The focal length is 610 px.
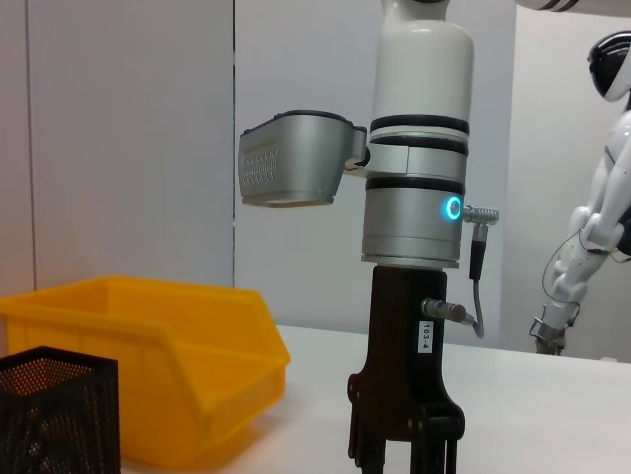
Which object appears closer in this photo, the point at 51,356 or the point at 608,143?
the point at 51,356

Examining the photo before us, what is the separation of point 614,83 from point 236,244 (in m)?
1.53

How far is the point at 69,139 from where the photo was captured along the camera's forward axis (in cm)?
61.4

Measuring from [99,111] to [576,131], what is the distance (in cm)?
219.7

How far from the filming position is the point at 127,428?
0.48m

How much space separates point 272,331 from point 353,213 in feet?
1.24

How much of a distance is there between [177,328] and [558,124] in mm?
2220

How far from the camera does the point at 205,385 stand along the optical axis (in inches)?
22.76

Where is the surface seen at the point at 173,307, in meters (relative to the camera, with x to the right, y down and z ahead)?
(-0.141, 0.070, 0.605)

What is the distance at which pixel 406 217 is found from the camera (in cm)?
33.5

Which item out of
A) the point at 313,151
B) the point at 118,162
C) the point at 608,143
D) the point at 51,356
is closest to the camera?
the point at 313,151

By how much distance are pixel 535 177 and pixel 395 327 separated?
2345 millimetres

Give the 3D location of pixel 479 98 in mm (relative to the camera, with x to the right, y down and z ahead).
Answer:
(225, -190, 845)

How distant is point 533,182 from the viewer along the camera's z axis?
8.233 feet

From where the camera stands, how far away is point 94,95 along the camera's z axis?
0.65m

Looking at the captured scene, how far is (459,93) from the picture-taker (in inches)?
13.46

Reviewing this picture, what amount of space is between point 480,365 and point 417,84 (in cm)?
49.4

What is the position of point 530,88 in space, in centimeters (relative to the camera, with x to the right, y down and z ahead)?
(86.1, -59.6, 247.5)

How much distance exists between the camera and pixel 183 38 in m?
0.81

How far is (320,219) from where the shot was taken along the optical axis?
3.038ft

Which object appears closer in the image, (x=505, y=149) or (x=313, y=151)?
(x=313, y=151)

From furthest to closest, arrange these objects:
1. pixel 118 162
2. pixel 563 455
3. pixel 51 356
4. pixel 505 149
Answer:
pixel 505 149 > pixel 118 162 > pixel 563 455 > pixel 51 356
